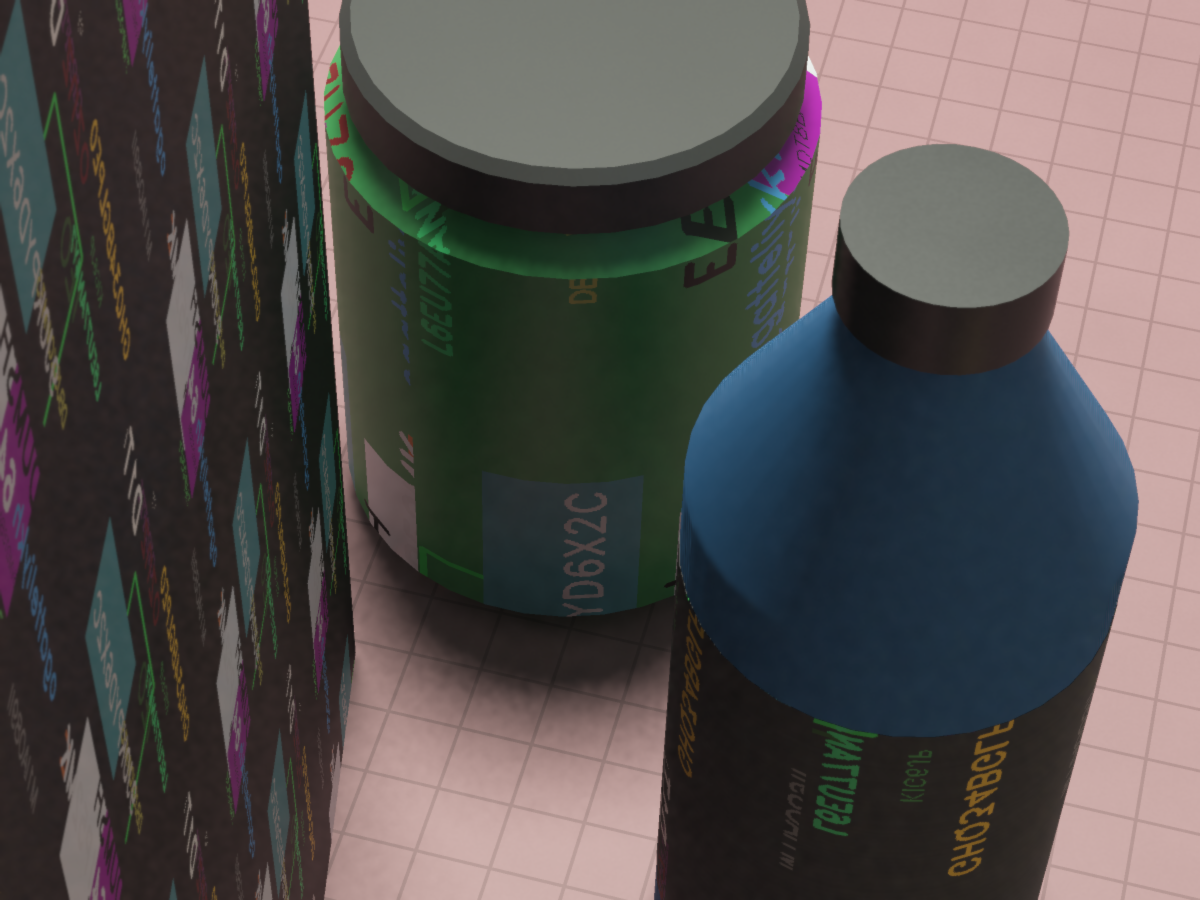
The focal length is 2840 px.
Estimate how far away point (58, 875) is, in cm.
26.3
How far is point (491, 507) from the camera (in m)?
0.517
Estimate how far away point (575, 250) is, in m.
0.467
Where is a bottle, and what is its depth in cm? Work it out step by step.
Position in the image: (896, 564)
Opposite edges: (681, 513), (1132, 545)
Size in pixels = √((1132 - 681)² + (545 - 513)²) = 452 px
Real size ≈ 6.4 cm
Distance from the camera = focal length × real size / size in pixels = 2840 × 6.4 / 452 = 40.2 cm
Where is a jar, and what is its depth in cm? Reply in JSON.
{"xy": [557, 271], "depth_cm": 46.7}
